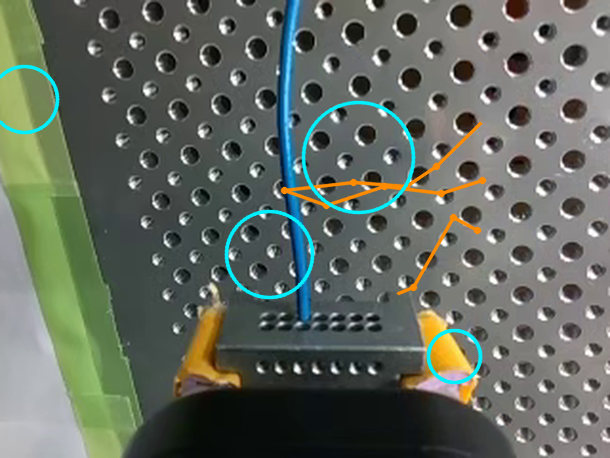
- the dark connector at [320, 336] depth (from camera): 109 millimeters
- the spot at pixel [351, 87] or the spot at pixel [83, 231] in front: the spot at pixel [351, 87]
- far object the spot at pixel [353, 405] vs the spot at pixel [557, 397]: the spot at pixel [557, 397]
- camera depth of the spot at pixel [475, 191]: 242 millimeters
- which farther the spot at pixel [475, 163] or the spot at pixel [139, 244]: the spot at pixel [139, 244]
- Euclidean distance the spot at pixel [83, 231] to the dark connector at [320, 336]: 212 millimeters
